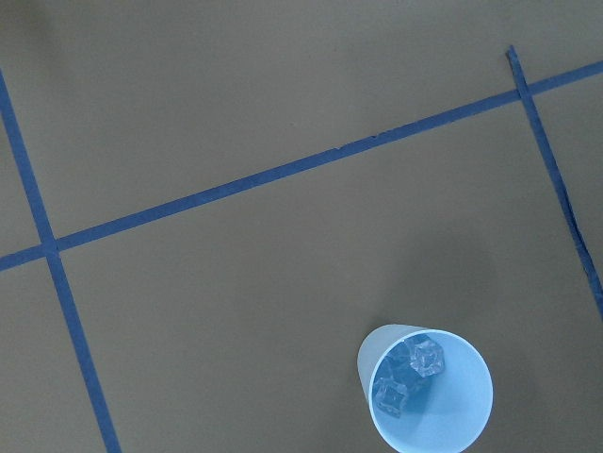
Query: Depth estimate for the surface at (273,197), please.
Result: 34.9 cm
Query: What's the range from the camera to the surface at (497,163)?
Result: 36.5 cm
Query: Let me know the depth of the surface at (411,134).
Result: 36.1 cm
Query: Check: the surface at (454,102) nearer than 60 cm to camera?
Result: yes
